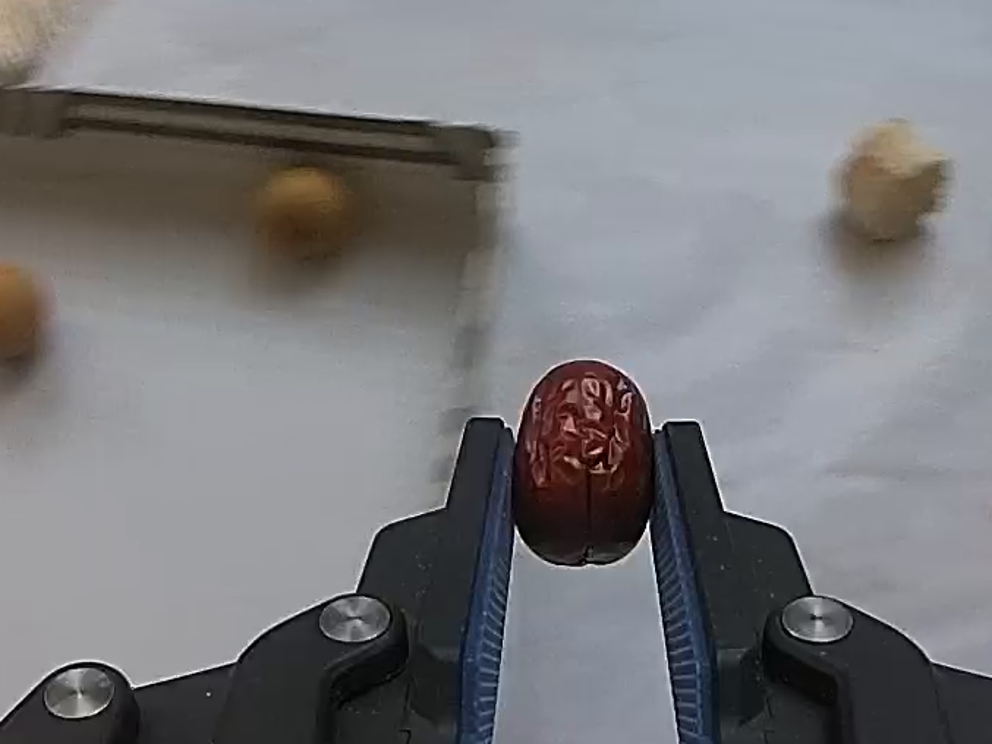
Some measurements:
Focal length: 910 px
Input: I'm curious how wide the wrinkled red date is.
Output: 1.8 centimeters
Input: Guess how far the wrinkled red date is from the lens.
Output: 11.5 centimeters
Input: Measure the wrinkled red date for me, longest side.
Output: 2.7 centimeters
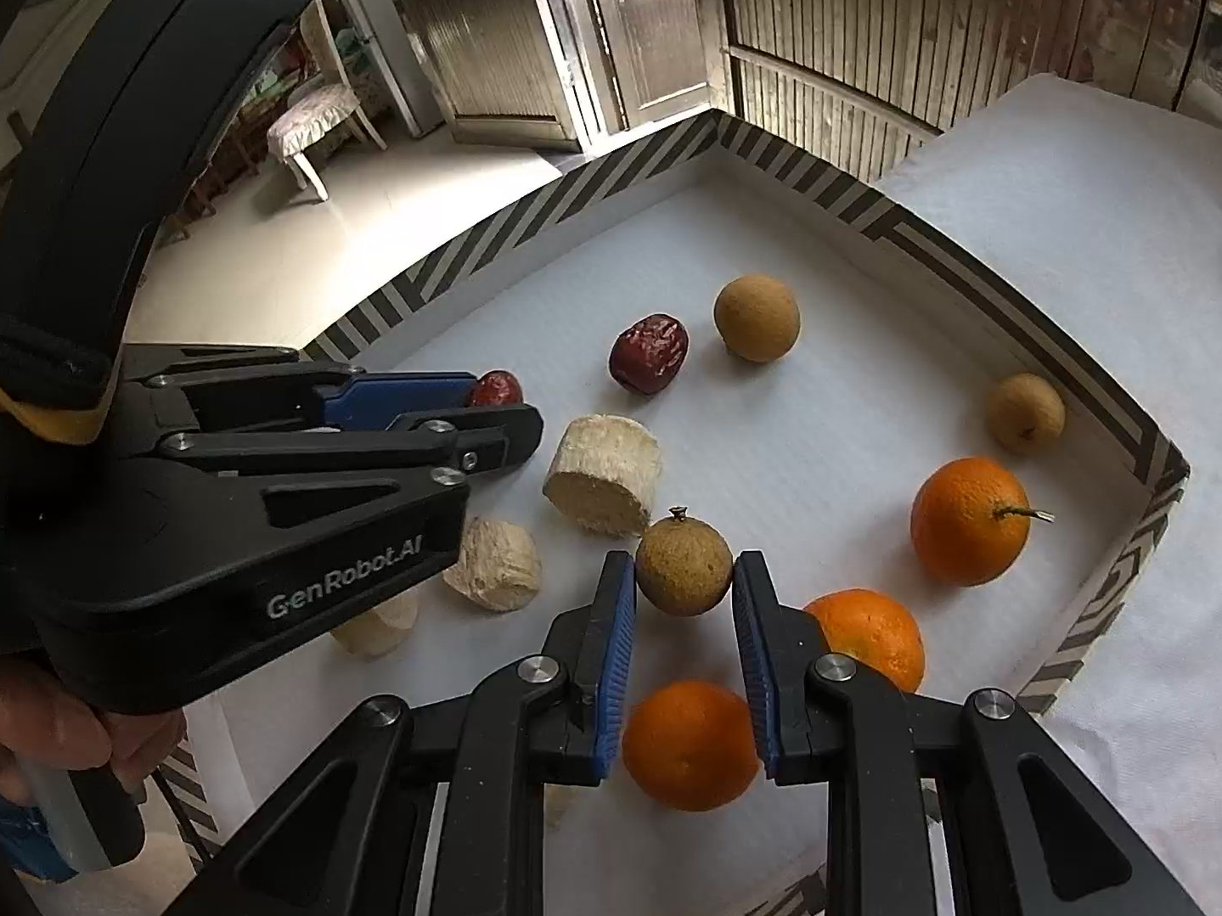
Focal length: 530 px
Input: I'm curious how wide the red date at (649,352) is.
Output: 2.1 centimeters
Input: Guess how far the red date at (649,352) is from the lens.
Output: 15.7 centimeters
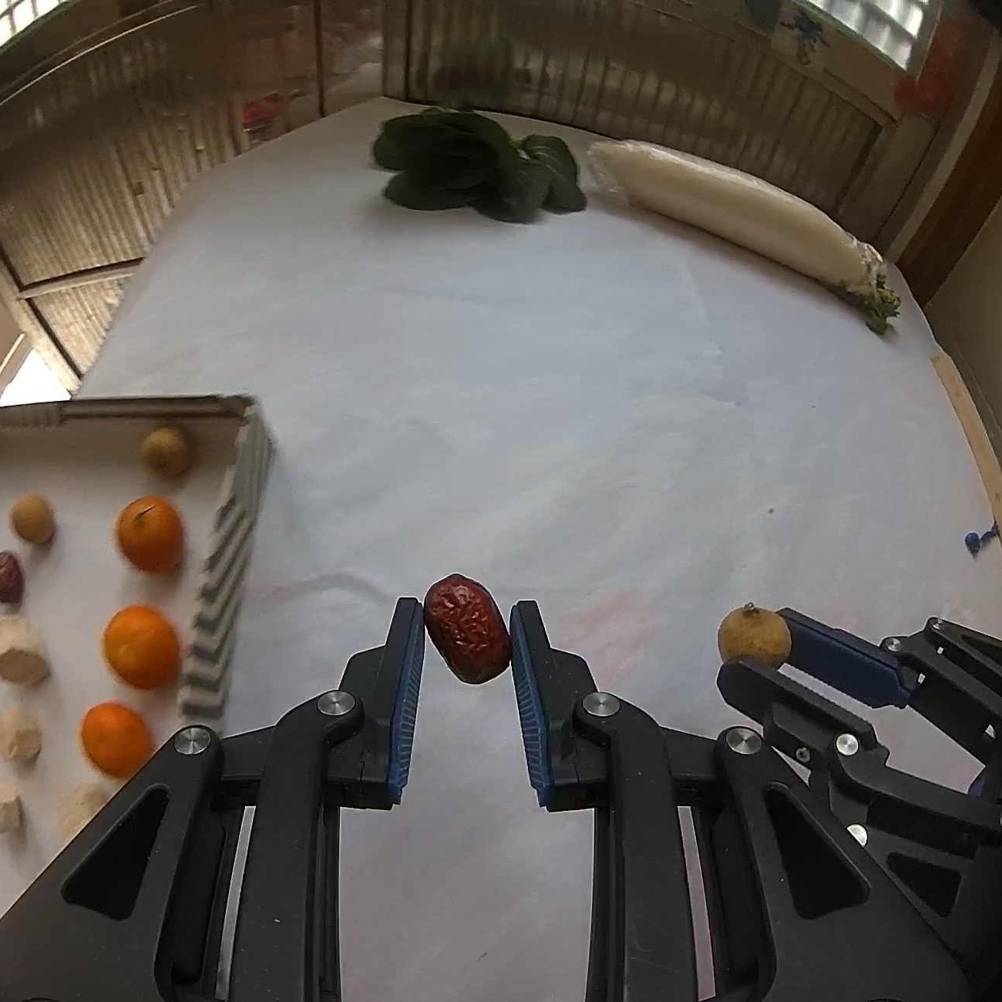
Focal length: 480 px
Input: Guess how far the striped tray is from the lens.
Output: 19.5 centimeters
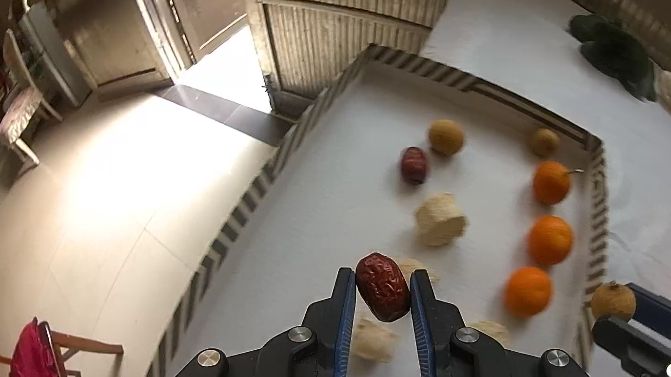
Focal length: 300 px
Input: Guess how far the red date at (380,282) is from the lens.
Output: 11.4 centimeters
